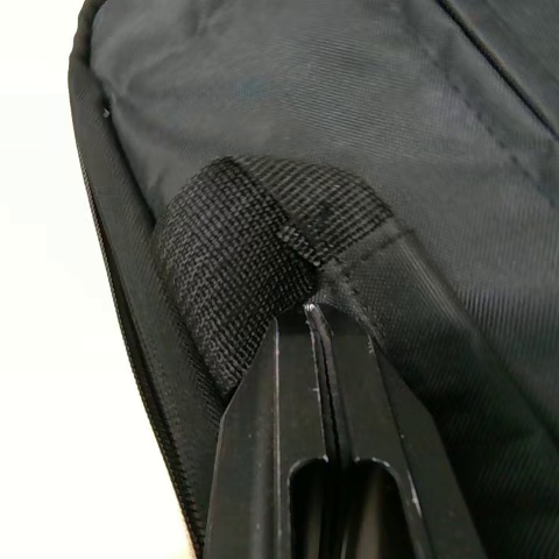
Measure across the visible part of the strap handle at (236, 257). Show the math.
Actual size ≈ 4.6 cm
Opposite edges: (183, 316), (319, 166)
Size in pixels = sqrt((319 - 183)^2 + (316 - 166)^2) = 202 px
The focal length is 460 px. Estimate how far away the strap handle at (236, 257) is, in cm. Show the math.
Depth = focal length * actual size / size in pixels = 460 * 4.6 / 202 = 10.5 cm
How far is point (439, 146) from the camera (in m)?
0.100
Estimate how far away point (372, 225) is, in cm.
9.7
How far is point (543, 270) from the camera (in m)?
0.085
